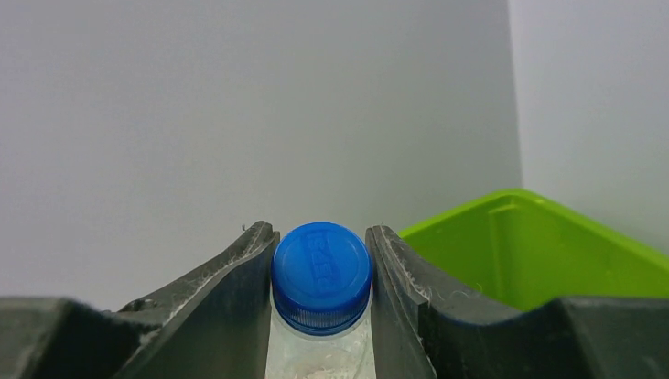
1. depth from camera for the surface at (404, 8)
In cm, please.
61 centimeters.
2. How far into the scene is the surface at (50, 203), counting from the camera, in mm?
625 millimeters.
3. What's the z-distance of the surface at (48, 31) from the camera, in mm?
534 millimeters.
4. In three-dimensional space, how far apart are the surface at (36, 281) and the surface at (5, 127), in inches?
11 inches.
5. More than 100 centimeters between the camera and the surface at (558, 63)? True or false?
False.
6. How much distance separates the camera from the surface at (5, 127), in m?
0.57 meters.
